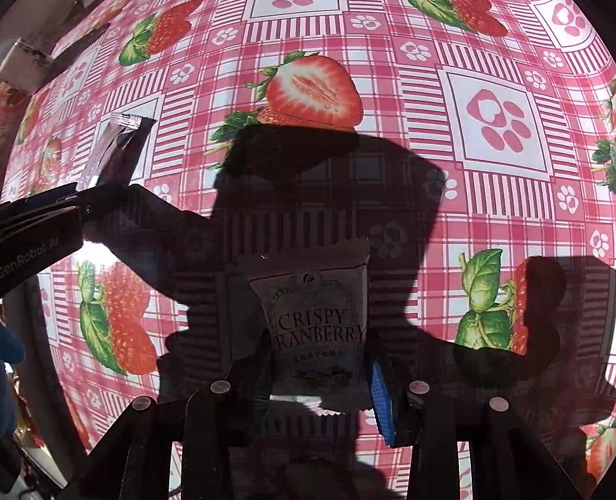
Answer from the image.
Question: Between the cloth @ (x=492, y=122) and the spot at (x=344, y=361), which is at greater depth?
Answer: cloth @ (x=492, y=122)

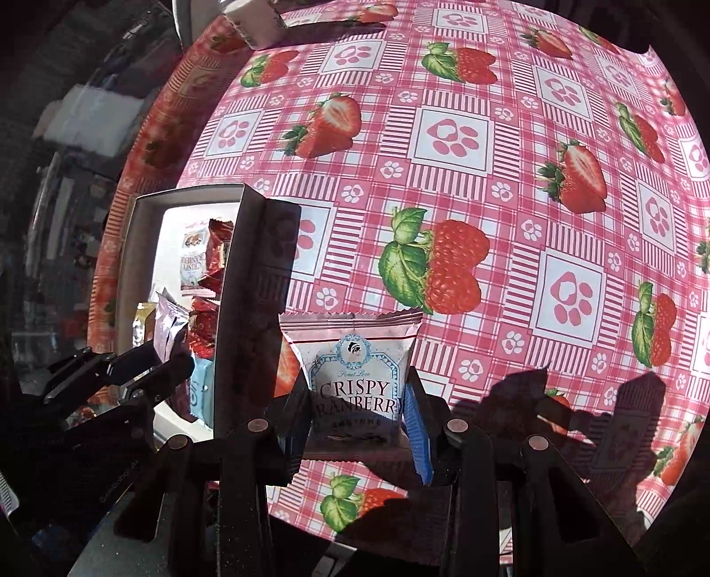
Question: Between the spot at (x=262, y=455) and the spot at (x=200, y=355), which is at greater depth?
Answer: spot at (x=200, y=355)

